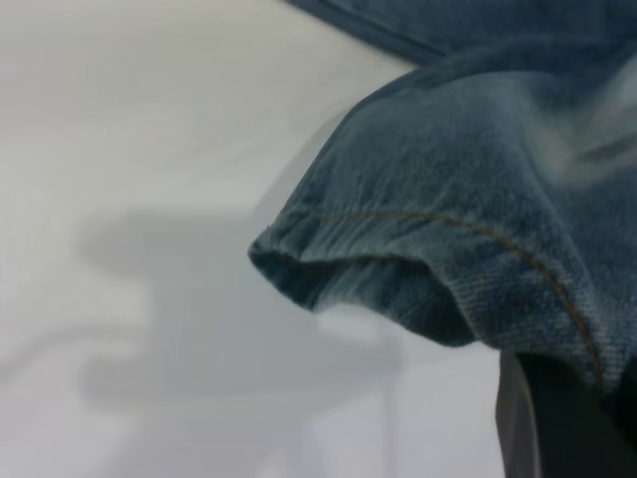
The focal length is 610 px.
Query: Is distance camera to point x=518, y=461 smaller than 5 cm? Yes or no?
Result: no
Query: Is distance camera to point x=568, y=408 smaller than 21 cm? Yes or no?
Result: yes
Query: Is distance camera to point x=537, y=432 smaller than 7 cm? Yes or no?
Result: no
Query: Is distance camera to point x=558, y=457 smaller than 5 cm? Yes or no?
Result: no
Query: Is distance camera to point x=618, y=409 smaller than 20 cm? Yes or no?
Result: yes
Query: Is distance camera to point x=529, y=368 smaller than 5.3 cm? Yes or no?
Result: no
